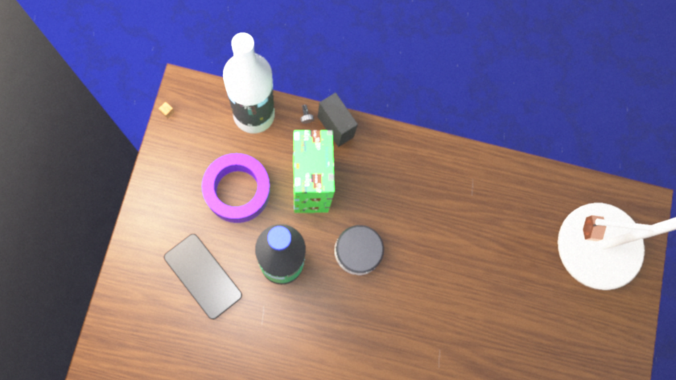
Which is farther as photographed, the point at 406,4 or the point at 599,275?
the point at 406,4

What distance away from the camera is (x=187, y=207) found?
118.0 cm

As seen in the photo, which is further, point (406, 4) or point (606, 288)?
point (406, 4)

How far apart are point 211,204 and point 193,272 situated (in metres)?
0.123

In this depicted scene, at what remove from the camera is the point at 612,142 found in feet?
7.358

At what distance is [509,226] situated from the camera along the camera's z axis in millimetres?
1214

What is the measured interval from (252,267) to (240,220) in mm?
87

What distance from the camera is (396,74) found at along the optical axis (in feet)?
7.355

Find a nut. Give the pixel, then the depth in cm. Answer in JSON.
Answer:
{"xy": [592, 230], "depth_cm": 105.0}

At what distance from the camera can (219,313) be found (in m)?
1.135

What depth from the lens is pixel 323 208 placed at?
1160 mm

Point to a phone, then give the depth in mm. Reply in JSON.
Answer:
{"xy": [203, 276], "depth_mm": 1147}

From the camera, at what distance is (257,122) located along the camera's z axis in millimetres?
1163

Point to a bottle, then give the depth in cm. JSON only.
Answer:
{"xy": [249, 86], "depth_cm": 101.9}

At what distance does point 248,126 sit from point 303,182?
0.216 metres

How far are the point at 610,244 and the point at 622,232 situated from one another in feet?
0.224

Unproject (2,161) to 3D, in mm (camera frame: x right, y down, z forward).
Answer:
(-626, -53, 1233)

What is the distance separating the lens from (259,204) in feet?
3.746

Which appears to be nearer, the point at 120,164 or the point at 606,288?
the point at 606,288

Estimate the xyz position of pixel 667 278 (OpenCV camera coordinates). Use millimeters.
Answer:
(1070, 289, 2152)
